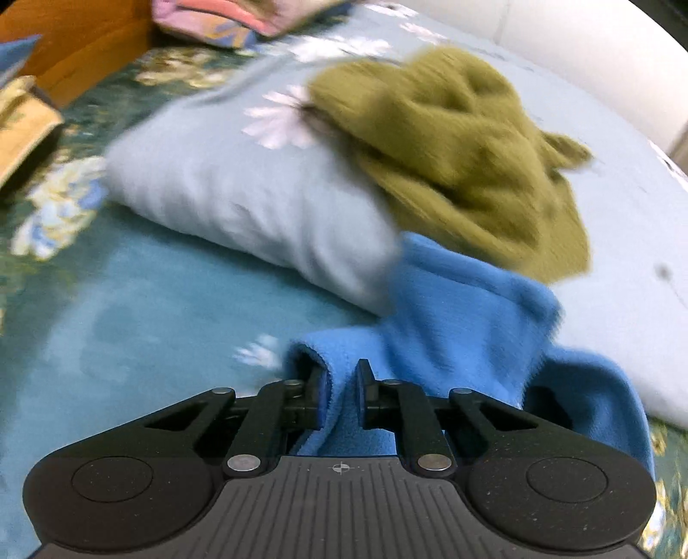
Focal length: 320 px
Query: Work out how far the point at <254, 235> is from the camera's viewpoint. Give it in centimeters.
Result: approximately 24.5 centimeters
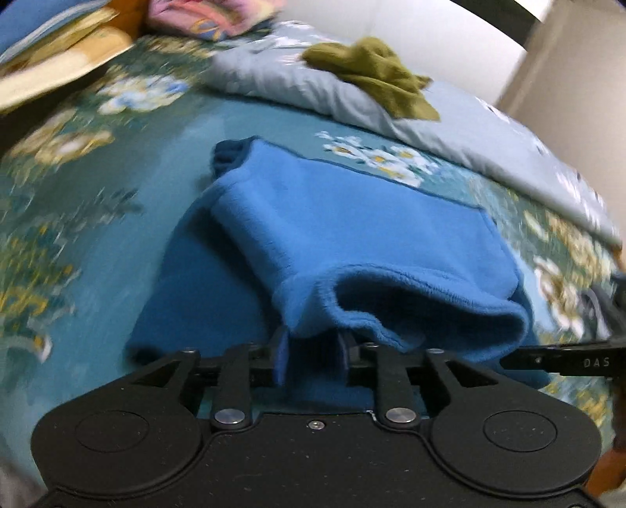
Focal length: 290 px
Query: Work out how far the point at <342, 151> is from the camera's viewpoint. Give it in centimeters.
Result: approximately 44.8 centimeters
